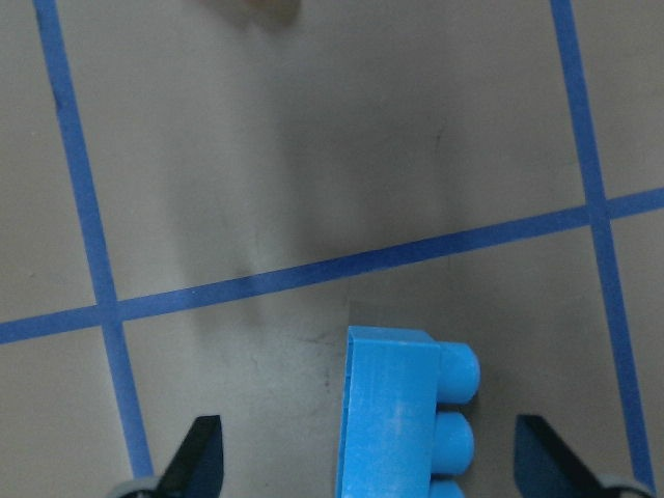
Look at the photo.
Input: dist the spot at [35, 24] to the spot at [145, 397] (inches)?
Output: 7.0 in
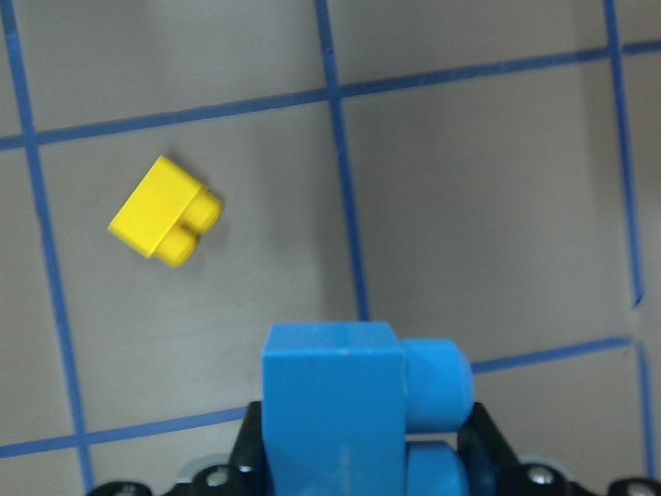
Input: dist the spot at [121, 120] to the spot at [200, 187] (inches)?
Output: 3.5 in
